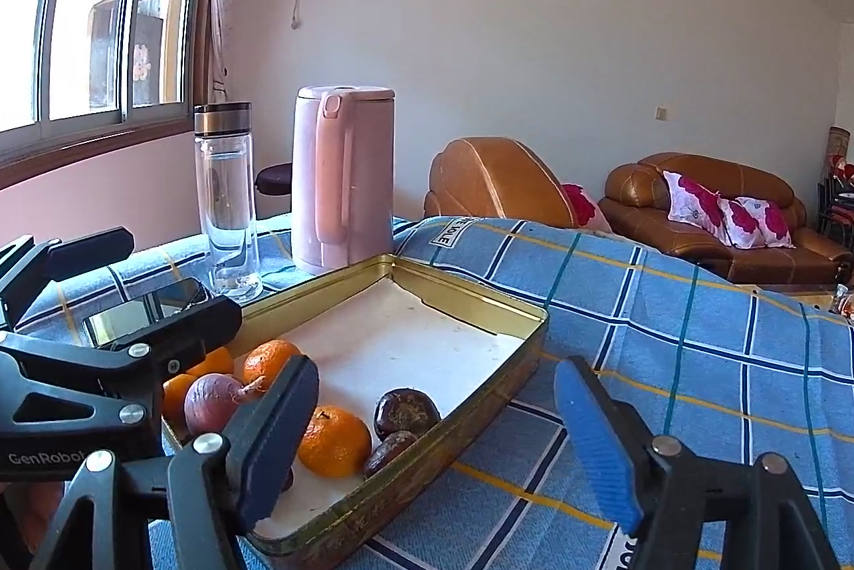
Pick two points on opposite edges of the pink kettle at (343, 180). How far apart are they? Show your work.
Physical size ≈ 12.5 cm
Opposite edges: (292, 179), (393, 181)
Apparent size = √((393 - 292)² + (181 - 179)²) = 101 px
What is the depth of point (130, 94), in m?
1.289
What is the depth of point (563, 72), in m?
2.387
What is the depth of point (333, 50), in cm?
224.8
